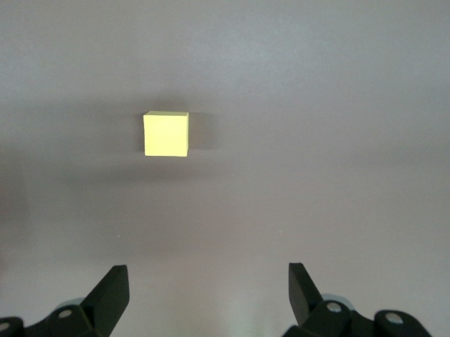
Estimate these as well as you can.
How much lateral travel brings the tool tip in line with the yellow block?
left by 0.074 m

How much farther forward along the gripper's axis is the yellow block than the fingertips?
0.241 m

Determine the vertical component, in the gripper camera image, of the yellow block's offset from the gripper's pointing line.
up by 0.090 m

